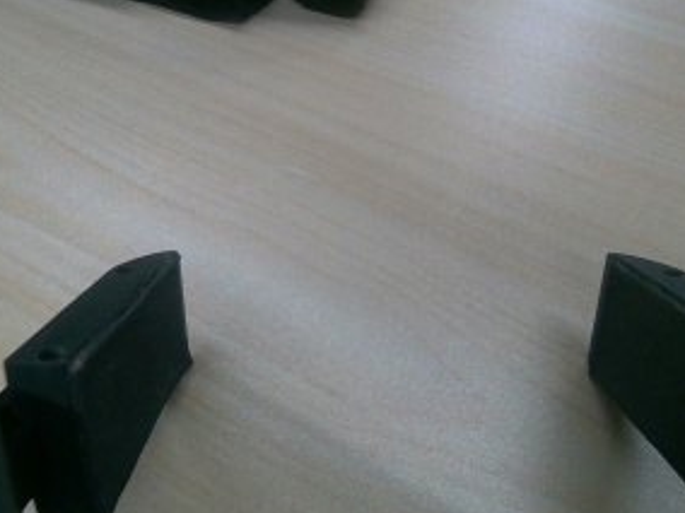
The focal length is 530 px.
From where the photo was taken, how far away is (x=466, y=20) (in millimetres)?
161

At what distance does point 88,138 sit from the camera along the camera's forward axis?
5.36 inches

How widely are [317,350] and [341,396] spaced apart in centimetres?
1.0

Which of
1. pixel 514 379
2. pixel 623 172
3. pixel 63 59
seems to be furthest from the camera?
pixel 63 59

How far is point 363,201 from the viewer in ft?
0.414

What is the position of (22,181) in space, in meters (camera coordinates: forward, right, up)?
(0.129, -0.079, 0.019)

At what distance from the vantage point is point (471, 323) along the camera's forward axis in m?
0.110

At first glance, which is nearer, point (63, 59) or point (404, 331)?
point (404, 331)

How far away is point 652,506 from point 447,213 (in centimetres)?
7.0

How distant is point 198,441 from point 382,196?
0.067 metres

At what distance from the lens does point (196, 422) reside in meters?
0.099

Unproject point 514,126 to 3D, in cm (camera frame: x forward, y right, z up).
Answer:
(13.8, 4.6, 3.5)

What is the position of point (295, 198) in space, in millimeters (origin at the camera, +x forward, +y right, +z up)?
(127, -11, 14)

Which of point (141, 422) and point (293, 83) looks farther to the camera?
point (293, 83)

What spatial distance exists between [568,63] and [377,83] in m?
0.056

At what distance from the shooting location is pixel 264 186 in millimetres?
128

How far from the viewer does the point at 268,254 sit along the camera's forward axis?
0.119 meters

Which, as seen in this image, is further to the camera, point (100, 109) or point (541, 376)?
point (100, 109)

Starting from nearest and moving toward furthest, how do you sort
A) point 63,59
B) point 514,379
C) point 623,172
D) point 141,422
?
point 141,422
point 514,379
point 623,172
point 63,59

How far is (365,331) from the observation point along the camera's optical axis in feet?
0.358

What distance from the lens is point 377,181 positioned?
0.423ft

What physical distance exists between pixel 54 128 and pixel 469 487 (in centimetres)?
13.2

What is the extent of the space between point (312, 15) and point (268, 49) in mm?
20
